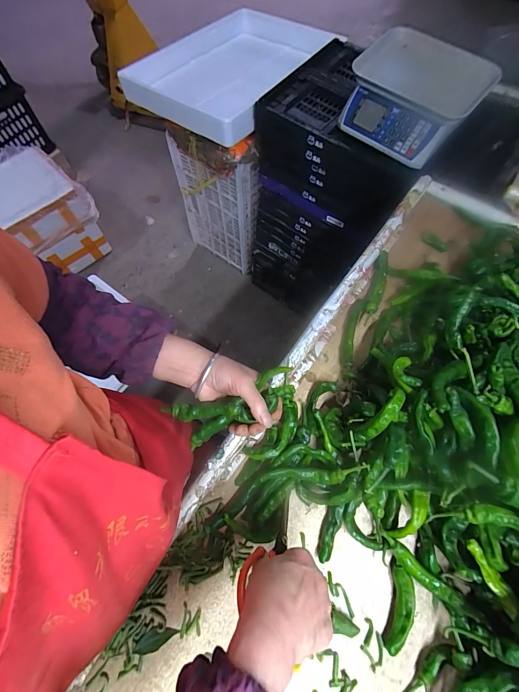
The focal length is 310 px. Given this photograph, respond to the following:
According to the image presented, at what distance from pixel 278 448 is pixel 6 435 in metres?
0.341

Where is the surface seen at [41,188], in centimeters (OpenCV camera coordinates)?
(-89.2, -64.6, 127.1)

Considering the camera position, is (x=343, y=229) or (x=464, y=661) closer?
(x=464, y=661)

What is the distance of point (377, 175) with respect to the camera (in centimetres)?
79.2

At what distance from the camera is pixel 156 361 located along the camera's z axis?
1.239ft

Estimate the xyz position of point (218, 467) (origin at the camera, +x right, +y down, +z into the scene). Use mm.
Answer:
(-58, 172, 438)

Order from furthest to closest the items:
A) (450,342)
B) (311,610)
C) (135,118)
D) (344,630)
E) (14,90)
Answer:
(135,118), (14,90), (450,342), (344,630), (311,610)

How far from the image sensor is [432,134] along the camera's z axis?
2.278ft

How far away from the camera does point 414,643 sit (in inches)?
15.30

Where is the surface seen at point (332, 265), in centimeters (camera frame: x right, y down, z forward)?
(25.6, -28.2, 108.1)

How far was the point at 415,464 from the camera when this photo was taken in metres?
0.417

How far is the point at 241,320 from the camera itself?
1.442 m

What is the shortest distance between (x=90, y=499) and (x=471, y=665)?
0.458 meters

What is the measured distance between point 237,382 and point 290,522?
0.224 meters

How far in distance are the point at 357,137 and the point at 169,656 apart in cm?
102.3

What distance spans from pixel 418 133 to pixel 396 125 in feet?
0.176

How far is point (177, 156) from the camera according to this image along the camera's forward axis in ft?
3.796

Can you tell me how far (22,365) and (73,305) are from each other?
0.178 m

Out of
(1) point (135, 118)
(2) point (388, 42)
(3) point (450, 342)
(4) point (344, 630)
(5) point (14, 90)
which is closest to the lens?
(4) point (344, 630)

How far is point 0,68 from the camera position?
137.9cm

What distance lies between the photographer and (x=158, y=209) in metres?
1.721

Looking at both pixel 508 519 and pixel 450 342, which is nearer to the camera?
pixel 508 519

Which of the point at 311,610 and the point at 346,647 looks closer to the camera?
the point at 311,610
